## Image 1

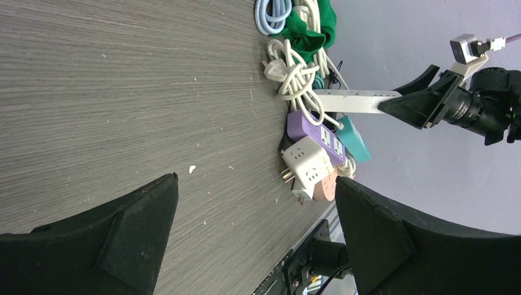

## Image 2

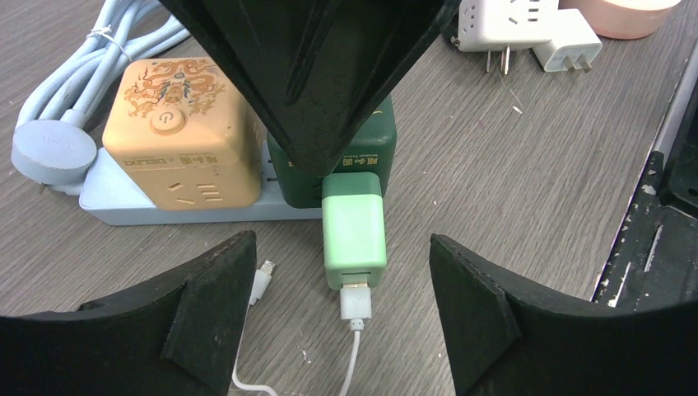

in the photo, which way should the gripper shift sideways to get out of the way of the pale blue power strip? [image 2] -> Right
